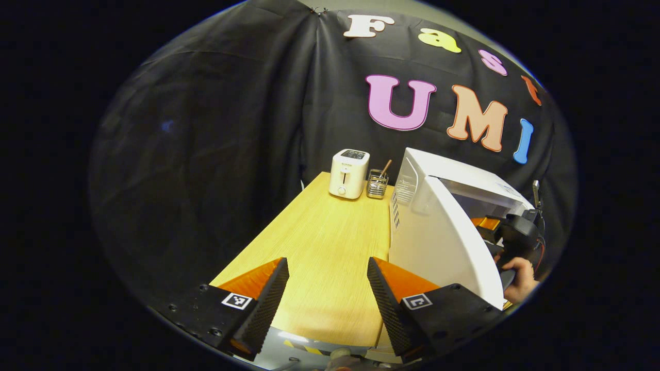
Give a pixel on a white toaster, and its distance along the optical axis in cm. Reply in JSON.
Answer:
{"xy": [348, 173], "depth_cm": 54.9}

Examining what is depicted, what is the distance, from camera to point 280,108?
604 millimetres

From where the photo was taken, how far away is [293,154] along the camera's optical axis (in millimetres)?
796

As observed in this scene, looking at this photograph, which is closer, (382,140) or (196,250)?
(196,250)

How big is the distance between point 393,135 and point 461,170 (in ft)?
1.42

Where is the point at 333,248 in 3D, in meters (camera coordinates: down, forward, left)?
(0.165, 0.378, -0.008)

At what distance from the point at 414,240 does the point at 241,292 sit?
264 mm

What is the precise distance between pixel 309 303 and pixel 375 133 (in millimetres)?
762

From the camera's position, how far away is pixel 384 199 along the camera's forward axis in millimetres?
638

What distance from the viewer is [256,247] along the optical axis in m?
0.34

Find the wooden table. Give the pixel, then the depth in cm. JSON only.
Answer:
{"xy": [320, 247], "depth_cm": 37.5}

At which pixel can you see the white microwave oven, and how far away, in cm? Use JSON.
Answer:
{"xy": [438, 216], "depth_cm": 18.4}

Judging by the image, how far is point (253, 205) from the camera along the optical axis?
59.7 centimetres

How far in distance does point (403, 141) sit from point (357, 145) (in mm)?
227

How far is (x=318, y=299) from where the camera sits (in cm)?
24.3

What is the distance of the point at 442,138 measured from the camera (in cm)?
57.7

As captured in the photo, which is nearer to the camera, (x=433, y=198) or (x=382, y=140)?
(x=433, y=198)

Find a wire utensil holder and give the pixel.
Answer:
(377, 183)

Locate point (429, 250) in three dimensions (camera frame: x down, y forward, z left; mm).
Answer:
(95, 179, -136)

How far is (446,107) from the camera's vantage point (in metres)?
0.49

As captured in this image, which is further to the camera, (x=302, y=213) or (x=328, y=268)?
(x=302, y=213)
